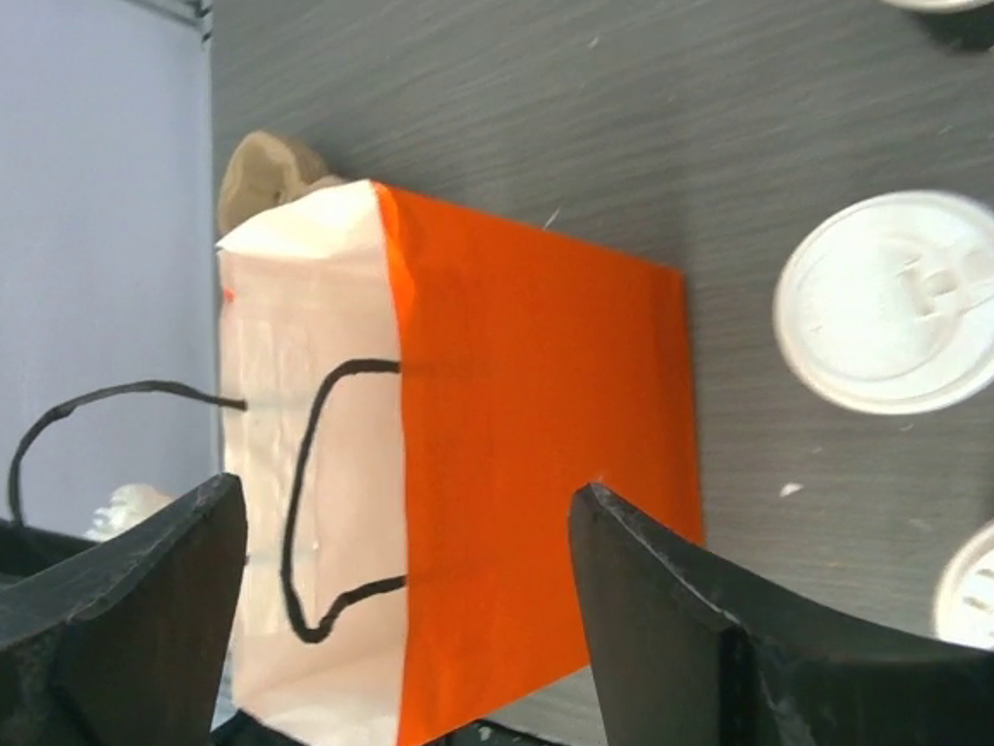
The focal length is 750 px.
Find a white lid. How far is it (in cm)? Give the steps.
Location: (908, 293)
Edges: (907, 193), (907, 413)
Apparent span = 413 − 193 = 220 px
Physical span ≈ 8.6 cm
Depth = focal length × physical span ÷ apparent span = 750 × 8.6 ÷ 220 = 29.3 cm
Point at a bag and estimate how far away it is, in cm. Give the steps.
Location: (458, 366)
Edges: (451, 205), (471, 720)
Apparent span = √((471 − 451)² + (720 − 205)²) = 515 px
Physical span ≈ 20.6 cm
Depth = focal length × physical span ÷ apparent span = 750 × 20.6 ÷ 515 = 30.0 cm
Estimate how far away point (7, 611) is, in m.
0.083
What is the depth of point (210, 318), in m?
0.903
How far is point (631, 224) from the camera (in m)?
0.491
